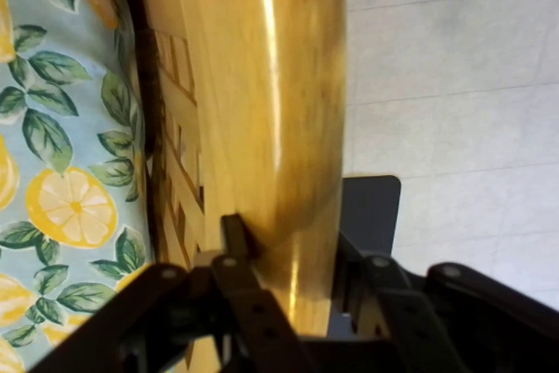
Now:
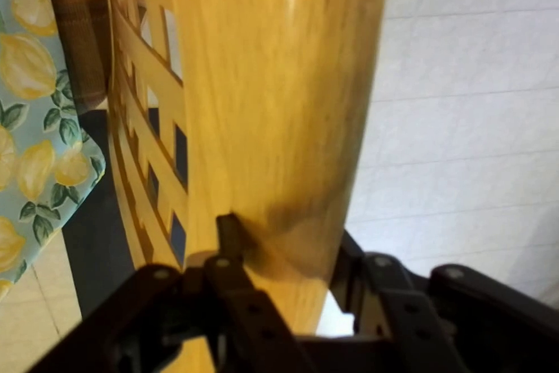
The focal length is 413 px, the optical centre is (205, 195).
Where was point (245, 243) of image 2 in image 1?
moved
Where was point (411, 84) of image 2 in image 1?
[535, 151]
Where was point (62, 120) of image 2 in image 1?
hidden
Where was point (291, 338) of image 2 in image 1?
on the gripper
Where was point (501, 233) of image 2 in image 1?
out of view
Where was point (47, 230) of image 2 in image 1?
hidden
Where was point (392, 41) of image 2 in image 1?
[512, 111]
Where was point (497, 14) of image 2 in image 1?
out of view
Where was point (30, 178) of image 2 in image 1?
hidden
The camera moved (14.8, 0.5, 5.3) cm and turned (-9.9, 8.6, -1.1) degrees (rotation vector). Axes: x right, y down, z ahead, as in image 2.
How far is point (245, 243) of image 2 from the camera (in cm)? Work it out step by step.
Match in image 1: it moved, so can't triangulate
Depth ≈ 15.8 cm
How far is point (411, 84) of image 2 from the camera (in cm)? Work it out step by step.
Match in image 1: (535, 151)
Lens distortion: small
With the camera's turn undone = (535, 151) rotated by (9.9, -8.6, 1.1) degrees = (453, 90)
Disparity in x = 453 - 411 = 42 px
Pixels from centre = 453 - 205 = 248 px
Depth = (focal length * move right - pixels from centre * move ahead) / disparity = (413 * 14.8 - 248 * 5.3) / 42 = (6112.4 - 1314.4) / 42 = 4798 / 42 = 114.2 cm
